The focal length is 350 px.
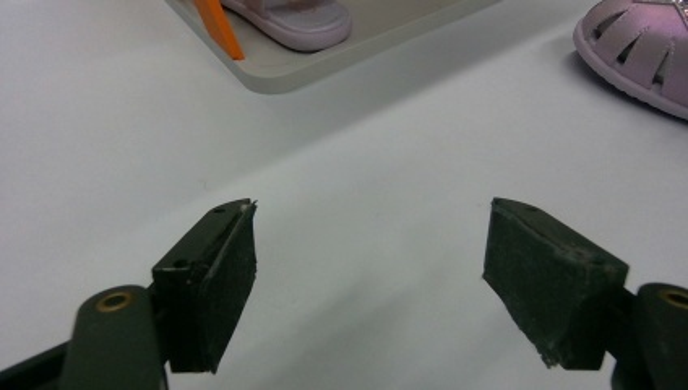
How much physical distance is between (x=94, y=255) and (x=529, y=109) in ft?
0.772

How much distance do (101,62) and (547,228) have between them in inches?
11.05

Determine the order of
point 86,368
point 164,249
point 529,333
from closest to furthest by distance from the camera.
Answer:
1. point 86,368
2. point 529,333
3. point 164,249

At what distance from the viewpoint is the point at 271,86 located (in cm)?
21.1

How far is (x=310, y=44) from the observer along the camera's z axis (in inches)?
8.58

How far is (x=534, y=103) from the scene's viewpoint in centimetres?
21.0

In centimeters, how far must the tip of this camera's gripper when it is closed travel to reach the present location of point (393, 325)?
4.6

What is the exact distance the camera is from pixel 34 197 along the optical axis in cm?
16.8

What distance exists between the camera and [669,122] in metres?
0.198

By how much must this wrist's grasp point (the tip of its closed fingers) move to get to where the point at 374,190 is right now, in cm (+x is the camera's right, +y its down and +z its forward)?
(0.5, -1.0, 5.7)

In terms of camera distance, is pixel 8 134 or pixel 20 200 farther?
pixel 8 134

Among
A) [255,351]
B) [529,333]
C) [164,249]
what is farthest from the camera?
[164,249]

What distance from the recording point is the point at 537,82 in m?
0.222

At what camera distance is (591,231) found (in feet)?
0.514

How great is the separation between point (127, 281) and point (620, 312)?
0.524 feet

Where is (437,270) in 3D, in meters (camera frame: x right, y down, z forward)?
(0.039, 0.031, 0.146)

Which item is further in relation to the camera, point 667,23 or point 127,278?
point 667,23

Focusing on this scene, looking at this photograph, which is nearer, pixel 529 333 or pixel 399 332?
pixel 529 333

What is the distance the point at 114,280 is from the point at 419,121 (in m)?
0.167

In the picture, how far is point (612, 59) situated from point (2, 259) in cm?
31.8

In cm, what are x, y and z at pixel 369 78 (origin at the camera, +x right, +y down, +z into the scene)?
(1.6, -7.4, 22.4)

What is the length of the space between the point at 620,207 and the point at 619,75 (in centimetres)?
8.6

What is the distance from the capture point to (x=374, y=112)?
204 millimetres

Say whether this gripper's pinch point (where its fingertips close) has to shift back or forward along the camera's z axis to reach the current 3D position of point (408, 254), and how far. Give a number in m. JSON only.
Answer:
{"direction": "forward", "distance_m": 0.036}

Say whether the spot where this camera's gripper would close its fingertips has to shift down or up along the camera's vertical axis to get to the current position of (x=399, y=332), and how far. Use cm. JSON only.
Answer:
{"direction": "down", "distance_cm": 4.3}

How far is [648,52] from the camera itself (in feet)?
0.609

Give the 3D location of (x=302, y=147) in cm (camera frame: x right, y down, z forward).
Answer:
(-2.2, -2.6, 18.8)
